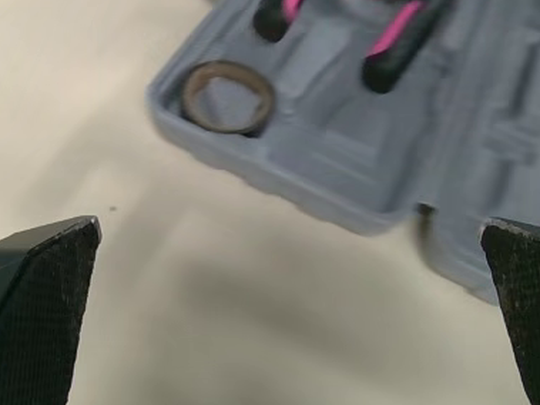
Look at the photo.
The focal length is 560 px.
more remote of the surface at (140, 181) and the surface at (79, 243): The surface at (140, 181).
the tape roll at (228, 96) depth estimate: 0.25 m.
the surface at (425, 124) depth estimate: 0.26 m.
the tape roll at (228, 96) to the surface at (453, 120) dist: 0.10 m.
the surface at (81, 103) depth from viewpoint: 0.24 m.
